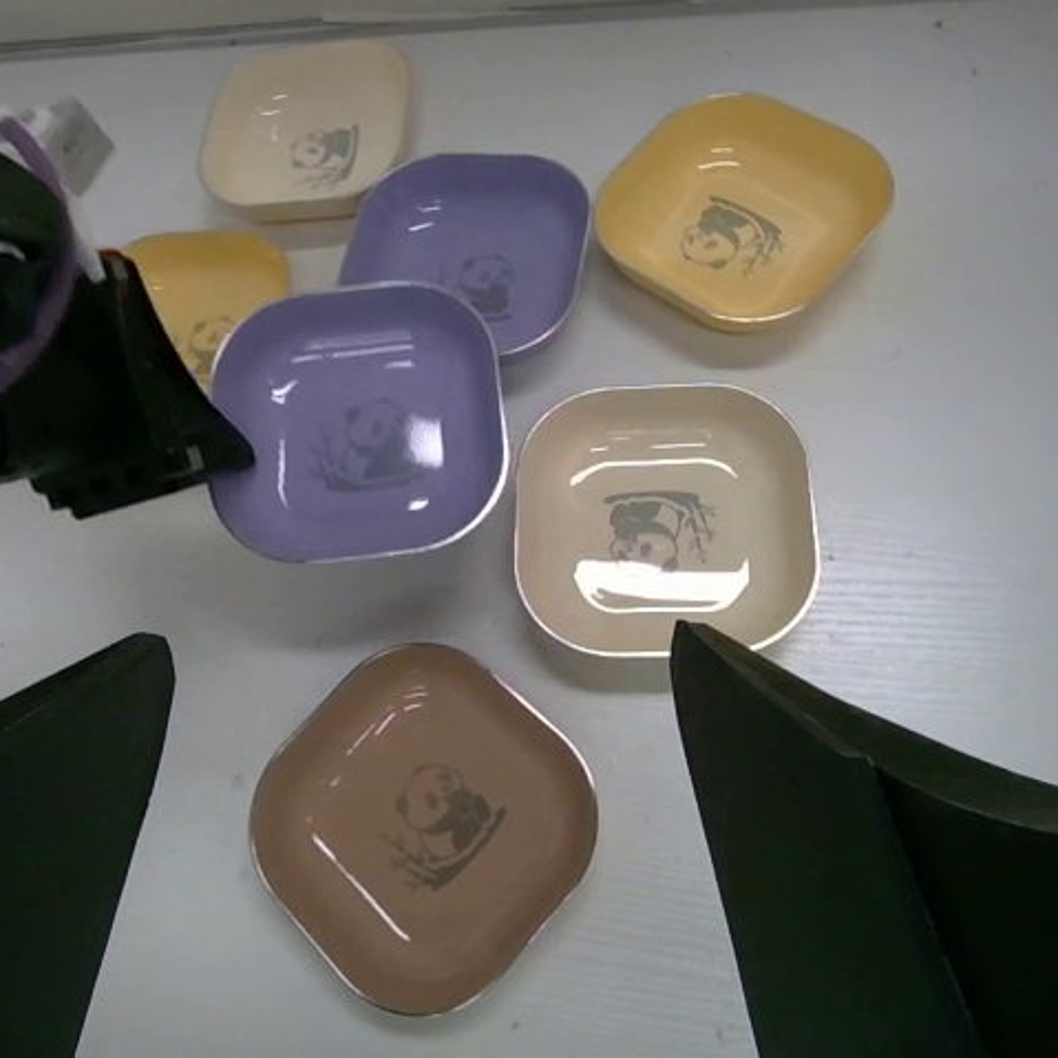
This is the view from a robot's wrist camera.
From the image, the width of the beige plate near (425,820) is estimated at 146 millimeters.
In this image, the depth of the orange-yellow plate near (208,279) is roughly 568 millimeters.
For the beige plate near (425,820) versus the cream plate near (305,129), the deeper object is the cream plate.
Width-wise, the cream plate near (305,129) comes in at 138 millimeters.
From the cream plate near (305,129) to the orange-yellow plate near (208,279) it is 141 millimeters.
